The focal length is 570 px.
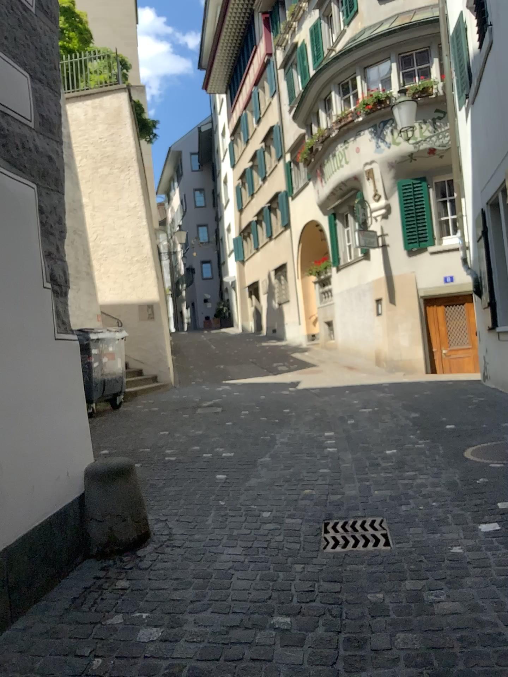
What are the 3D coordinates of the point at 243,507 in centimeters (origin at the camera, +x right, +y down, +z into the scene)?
(-8, 113, 375)

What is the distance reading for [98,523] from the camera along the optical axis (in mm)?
3121

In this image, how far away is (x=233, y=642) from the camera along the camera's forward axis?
2211mm

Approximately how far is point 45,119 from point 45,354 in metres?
1.32

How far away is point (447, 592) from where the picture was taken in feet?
8.05

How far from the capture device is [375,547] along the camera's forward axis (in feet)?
9.87

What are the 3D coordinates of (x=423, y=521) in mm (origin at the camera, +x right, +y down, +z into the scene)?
(981, 1075, 3326)

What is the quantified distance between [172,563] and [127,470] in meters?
0.61

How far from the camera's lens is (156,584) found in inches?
107

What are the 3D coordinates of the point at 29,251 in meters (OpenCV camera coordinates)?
(-1.15, -0.43, 2.90)

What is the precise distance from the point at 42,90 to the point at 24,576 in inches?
100

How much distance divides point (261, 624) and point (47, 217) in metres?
2.32

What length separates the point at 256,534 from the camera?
129 inches

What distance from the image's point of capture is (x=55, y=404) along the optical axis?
3.05 m

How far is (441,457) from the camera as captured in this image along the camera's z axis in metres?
4.59

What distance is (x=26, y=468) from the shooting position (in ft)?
8.90

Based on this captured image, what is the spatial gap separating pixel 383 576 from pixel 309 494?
1304mm
